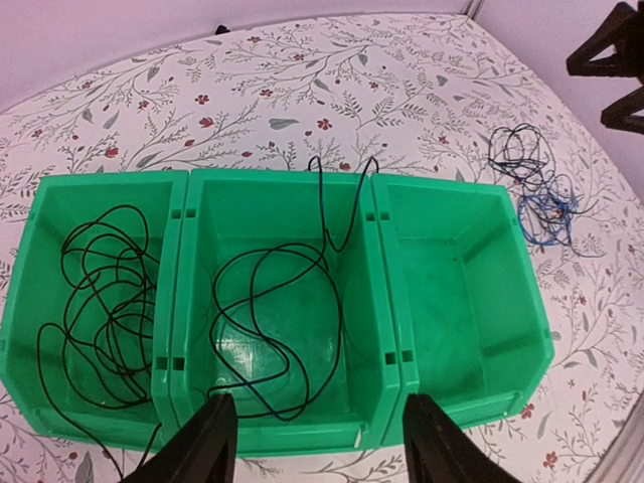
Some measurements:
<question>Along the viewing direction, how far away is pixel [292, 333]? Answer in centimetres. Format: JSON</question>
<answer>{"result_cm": 25.0}</answer>
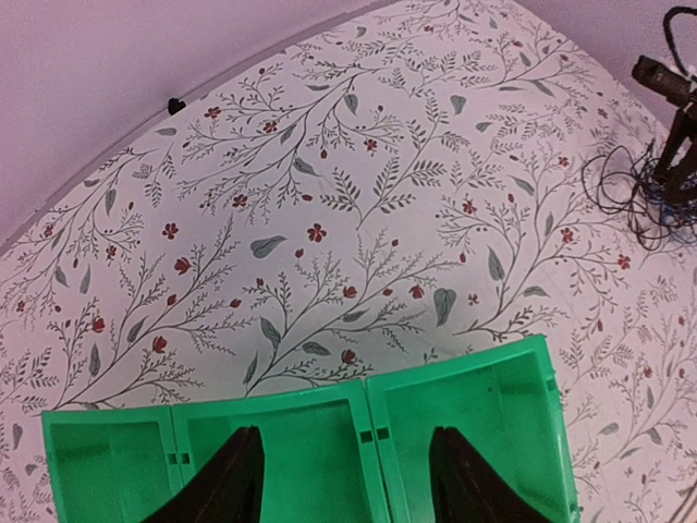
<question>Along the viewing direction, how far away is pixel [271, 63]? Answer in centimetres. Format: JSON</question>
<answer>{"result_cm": 40.1}</answer>
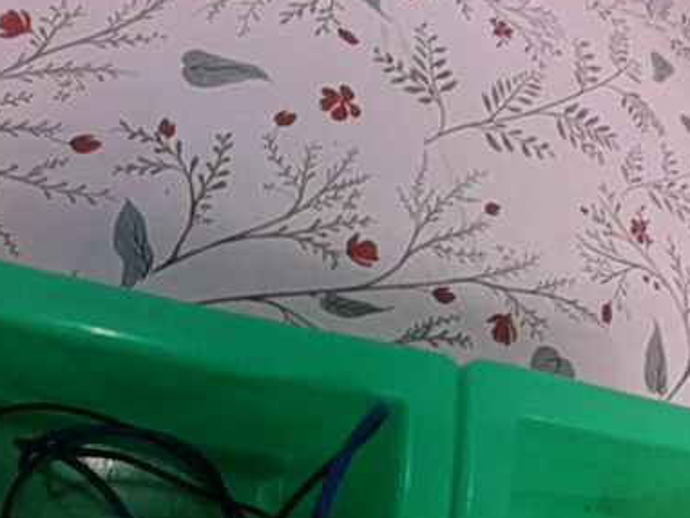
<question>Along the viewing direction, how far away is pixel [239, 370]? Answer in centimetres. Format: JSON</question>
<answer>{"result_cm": 9.3}</answer>
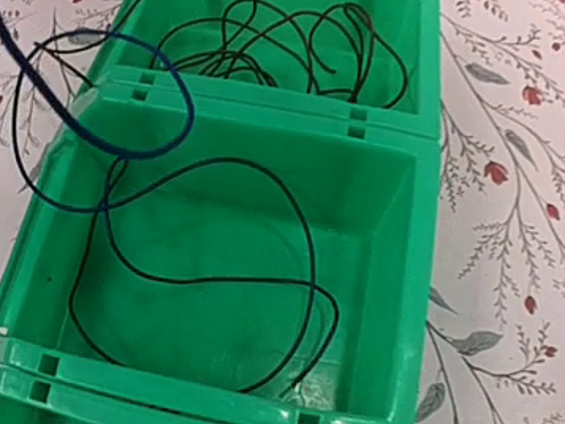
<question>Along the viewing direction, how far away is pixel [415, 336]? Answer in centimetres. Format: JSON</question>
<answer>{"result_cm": 17.6}</answer>
